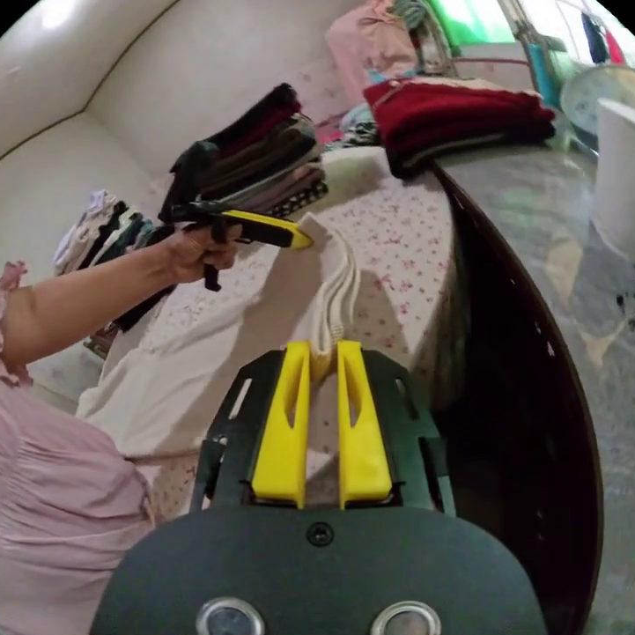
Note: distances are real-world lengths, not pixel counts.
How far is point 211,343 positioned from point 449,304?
1.381ft

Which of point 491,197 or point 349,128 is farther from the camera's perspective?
point 349,128

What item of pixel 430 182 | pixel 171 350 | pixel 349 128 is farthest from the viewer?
pixel 349 128

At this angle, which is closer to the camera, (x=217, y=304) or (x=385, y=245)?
(x=385, y=245)

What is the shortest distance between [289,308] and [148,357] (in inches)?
19.00

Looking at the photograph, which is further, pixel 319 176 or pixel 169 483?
pixel 319 176

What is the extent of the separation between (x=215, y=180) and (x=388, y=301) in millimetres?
552

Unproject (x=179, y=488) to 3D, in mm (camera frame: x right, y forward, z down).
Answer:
(-219, 290, 260)

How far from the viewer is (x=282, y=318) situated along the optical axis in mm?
390

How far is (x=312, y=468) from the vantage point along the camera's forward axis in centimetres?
22.9

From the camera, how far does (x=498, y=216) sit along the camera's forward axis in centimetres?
26.0

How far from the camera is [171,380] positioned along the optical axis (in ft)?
1.485

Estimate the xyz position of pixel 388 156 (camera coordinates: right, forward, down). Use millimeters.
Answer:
(150, 458, -346)

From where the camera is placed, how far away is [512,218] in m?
0.246

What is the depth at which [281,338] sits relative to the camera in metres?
0.364

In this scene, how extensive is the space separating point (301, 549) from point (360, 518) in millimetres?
15

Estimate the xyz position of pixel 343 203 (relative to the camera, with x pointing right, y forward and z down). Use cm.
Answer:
(6.0, 53.6, -26.0)

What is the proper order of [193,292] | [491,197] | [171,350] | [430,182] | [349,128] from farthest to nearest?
1. [349,128]
2. [193,292]
3. [171,350]
4. [430,182]
5. [491,197]

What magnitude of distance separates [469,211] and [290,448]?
0.415m

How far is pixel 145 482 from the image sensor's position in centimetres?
33.0

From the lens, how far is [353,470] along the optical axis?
0.059 metres

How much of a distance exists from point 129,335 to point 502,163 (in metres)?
1.246

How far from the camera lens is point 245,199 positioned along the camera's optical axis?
63.2 cm
